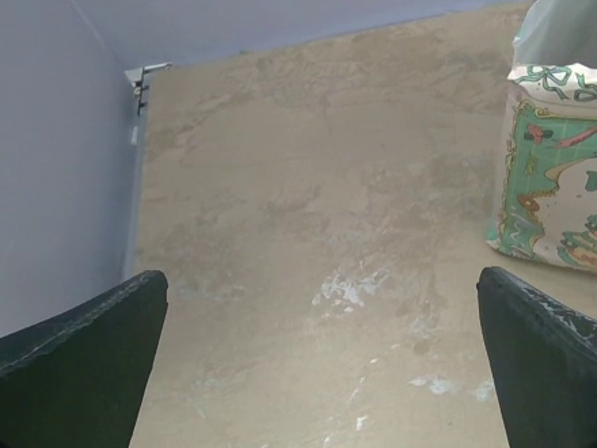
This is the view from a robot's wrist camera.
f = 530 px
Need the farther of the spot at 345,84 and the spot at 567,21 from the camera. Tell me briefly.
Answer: the spot at 345,84
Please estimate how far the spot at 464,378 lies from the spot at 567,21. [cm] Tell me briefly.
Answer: Best guess: 29.5 cm.
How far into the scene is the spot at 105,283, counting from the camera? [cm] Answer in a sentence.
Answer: The depth is 59.4 cm.
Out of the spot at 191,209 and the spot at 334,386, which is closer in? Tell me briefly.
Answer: Closer: the spot at 334,386
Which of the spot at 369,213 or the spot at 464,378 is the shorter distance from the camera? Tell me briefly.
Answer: the spot at 464,378
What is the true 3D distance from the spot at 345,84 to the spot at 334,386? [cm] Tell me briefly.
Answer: roughly 34.9 cm
